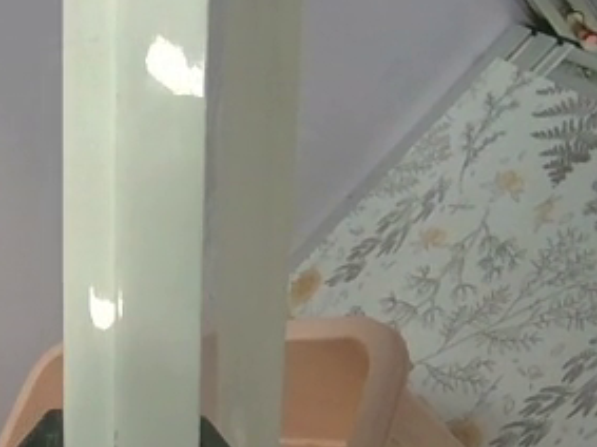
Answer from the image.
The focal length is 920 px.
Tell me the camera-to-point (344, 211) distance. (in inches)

28.4 inches.

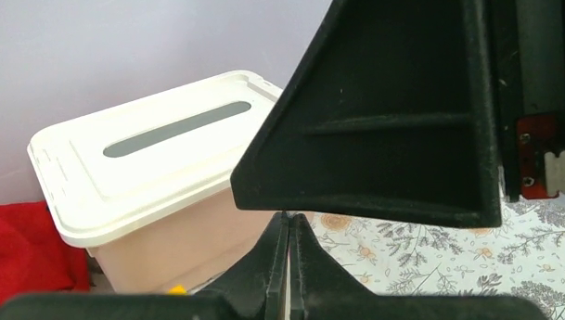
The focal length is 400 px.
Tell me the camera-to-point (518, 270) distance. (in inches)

17.3 inches.

